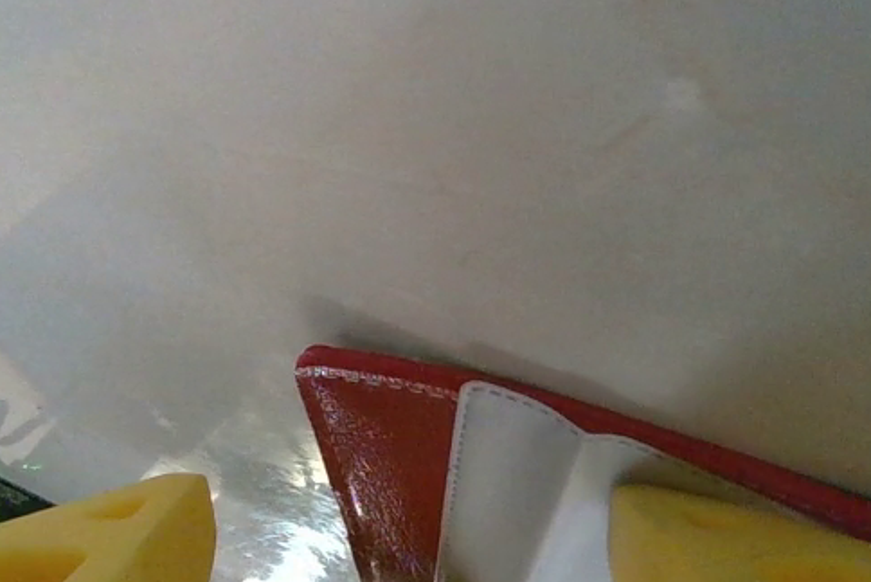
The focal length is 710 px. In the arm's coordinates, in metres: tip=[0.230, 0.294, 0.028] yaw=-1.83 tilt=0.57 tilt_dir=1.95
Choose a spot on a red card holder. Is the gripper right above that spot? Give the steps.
Red card holder: pixel (382, 409)
Where the gripper would land: (455, 435)
Error right in the image ≈ -0.011 m
Error up in the image ≈ -0.001 m
Image right, in the arm's axes = (cos(yaw), sin(yaw)) = (cos(-1.83), sin(-1.83)) = (-0.256, -0.967)
Image up, in the arm's axes = (-sin(yaw), cos(yaw)) = (0.967, -0.256)
Move = error right * image right + error up * image up = -0.011 * (-0.256, -0.967) + (-0.001) * (0.967, -0.256) = (0.002, 0.011) m
Target = tip + move = (0.230, 0.294) + (0.002, 0.011) = (0.232, 0.305) m
Distance to move = sqrt(0.002^2 + 0.011^2) = 0.011 m
Lined up (within 0.02 m)? 0.011 < 0.02, so yes
